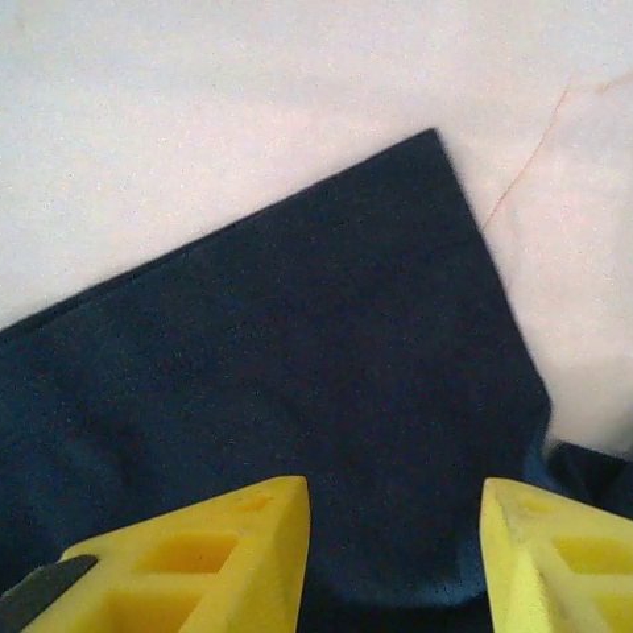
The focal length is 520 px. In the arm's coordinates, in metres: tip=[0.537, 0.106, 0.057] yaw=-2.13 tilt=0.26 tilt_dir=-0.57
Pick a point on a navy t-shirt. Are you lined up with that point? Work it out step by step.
Navy t-shirt: pixel (260, 396)
Where the gripper would land: (395, 440)
Offset right in the picture ≈ -0.031 m
Offset up in the picture ≈ 0.011 m
Picture right, in the arm's axes = (cos(yaw), sin(yaw)) = (cos(-2.13), sin(-2.13)) = (-0.531, -0.848)
Picture up, in the arm's axes = (-sin(yaw), cos(yaw)) = (0.848, -0.531)
Move = offset right × picture right + offset up × picture up = -0.031 × (-0.531, -0.848) + 0.011 × (0.848, -0.531) = (0.026, 0.020) m
Target = tip + move = (0.537, 0.106) + (0.026, 0.020) = (0.563, 0.126) m
Distance to move = √(0.026² + 0.020²) = 0.033 m
Lined up (within 0.02 m)? 0.033 ≥ 0.02, so no
